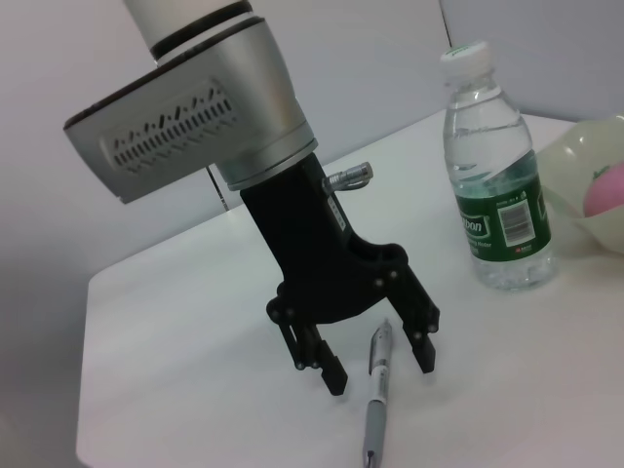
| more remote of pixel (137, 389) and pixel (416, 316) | pixel (137, 389) |
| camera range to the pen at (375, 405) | 37 cm |
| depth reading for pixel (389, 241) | 59 cm |
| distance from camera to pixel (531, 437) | 32 cm |
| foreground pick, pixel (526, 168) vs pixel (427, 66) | pixel (526, 168) |
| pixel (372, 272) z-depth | 33 cm |
